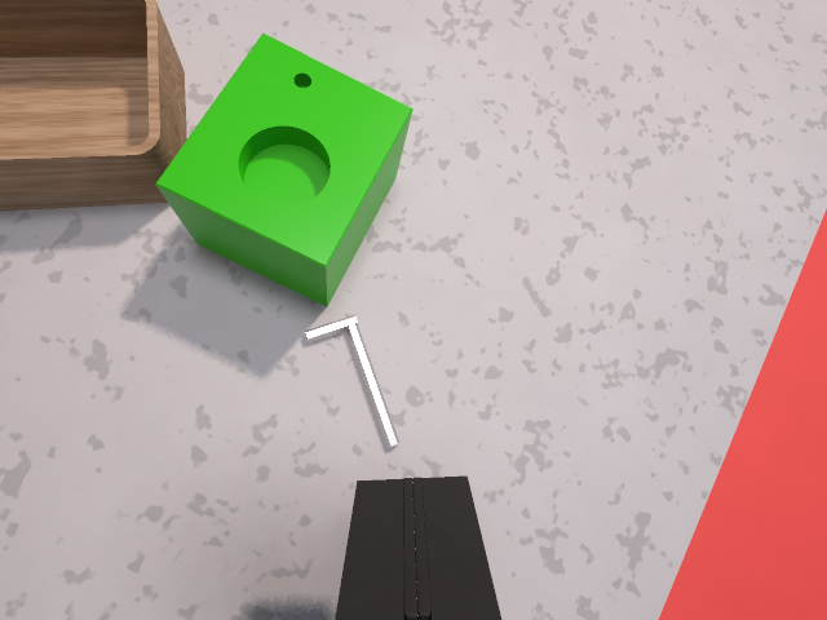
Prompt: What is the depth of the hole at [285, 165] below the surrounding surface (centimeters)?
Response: 1 centimeter.

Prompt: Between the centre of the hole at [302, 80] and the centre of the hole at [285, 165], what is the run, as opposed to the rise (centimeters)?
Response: 3 centimeters.

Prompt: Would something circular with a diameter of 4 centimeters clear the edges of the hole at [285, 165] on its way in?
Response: No.

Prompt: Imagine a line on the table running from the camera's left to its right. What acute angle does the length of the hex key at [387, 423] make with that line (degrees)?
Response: 69°.

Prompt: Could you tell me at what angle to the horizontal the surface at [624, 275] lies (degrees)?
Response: 0°.

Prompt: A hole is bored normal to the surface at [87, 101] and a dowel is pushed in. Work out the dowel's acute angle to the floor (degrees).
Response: 90°.

